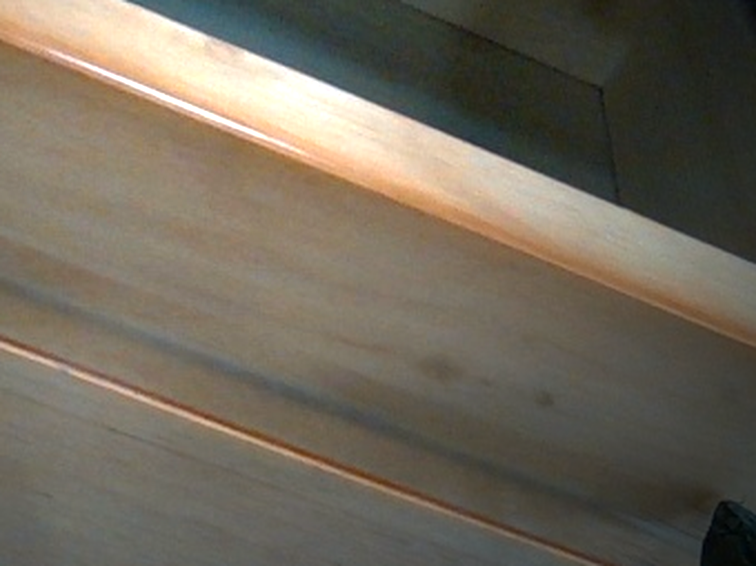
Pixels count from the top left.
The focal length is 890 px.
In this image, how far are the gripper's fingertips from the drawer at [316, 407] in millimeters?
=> 14 millimeters.
